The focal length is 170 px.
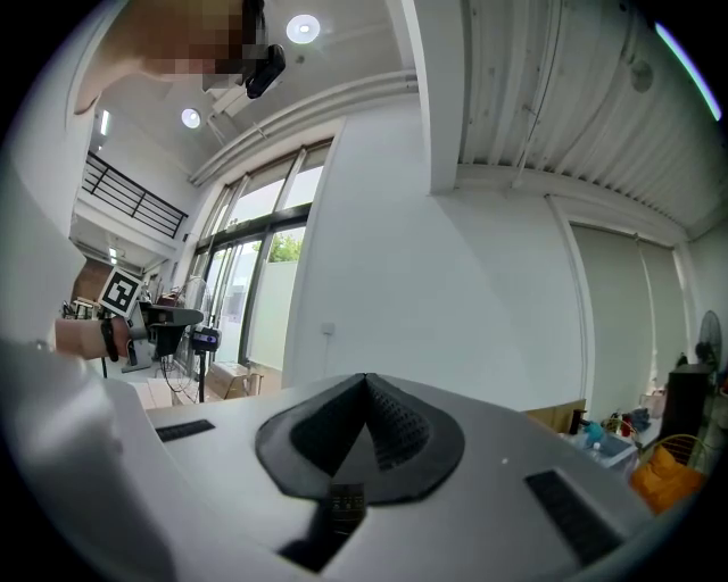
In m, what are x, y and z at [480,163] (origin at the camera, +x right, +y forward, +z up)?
(1.023, 1.179, 1.149)

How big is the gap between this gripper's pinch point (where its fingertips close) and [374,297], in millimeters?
1124

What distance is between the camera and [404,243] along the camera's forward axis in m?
1.275

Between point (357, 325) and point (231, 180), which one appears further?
point (231, 180)

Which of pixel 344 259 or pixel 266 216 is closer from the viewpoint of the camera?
pixel 344 259

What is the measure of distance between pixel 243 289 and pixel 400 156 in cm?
257.5

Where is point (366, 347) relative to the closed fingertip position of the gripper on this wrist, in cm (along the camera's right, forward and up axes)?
(0.6, 104.5, -33.9)

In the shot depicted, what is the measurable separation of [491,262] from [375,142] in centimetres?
190.9

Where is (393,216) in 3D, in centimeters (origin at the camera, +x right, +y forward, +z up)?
(21.6, 136.6, 61.5)

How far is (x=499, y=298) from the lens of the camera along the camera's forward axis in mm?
989

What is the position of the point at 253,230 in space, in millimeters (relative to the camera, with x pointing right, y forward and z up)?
(-1746, 2293, 923)

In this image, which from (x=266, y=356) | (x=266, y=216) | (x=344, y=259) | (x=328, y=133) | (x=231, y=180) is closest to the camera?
(x=344, y=259)

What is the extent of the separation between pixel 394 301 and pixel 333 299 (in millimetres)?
462

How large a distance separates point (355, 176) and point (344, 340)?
1.616 m

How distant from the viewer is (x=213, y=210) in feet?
10.907

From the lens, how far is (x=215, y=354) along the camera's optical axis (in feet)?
6.616

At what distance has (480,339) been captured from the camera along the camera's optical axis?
0.962 meters

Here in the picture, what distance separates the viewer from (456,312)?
1.050 metres

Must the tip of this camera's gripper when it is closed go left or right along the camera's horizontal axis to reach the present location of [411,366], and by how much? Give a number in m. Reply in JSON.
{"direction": "right", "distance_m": 0.290}

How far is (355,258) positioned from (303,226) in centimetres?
119.6

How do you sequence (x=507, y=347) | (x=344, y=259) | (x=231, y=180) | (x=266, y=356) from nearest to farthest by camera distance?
1. (x=507, y=347)
2. (x=344, y=259)
3. (x=266, y=356)
4. (x=231, y=180)

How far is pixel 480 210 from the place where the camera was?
1.175m

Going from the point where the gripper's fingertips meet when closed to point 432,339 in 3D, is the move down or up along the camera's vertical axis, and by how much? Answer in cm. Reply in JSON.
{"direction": "down", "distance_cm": 26.2}

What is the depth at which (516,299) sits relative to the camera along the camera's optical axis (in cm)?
95.1

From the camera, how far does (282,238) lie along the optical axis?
7.051ft

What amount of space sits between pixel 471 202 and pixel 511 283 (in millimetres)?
725

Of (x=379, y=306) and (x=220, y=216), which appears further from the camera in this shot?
(x=220, y=216)
